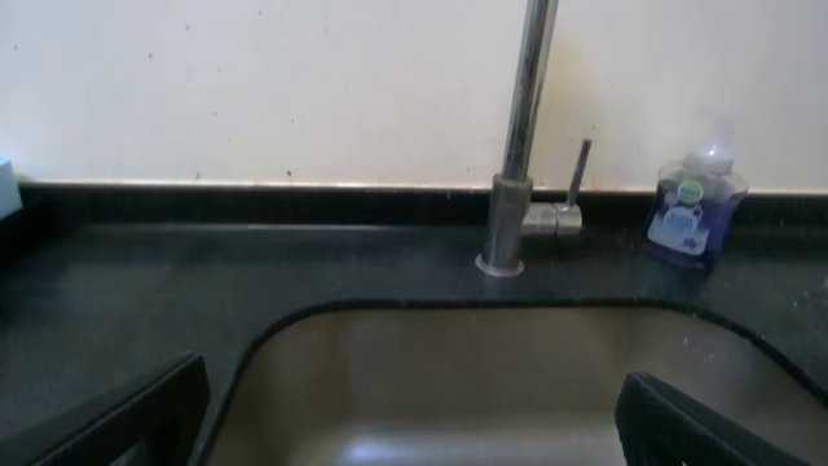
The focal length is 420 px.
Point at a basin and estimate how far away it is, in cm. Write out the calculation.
Location: (519, 376)
Edge pixels: (234, 386), (802, 386)
Apparent size = 802 − 234 = 568 px
True size ≈ 37.4 cm
Depth = focal length × true size / apparent size = 420 × 37.4 / 568 = 27.7 cm
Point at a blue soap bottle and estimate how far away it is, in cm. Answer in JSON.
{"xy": [696, 206], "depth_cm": 36.6}
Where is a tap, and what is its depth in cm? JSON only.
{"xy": [525, 143], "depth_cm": 34.0}
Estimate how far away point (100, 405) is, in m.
0.07
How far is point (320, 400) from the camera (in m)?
0.28
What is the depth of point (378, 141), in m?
0.46
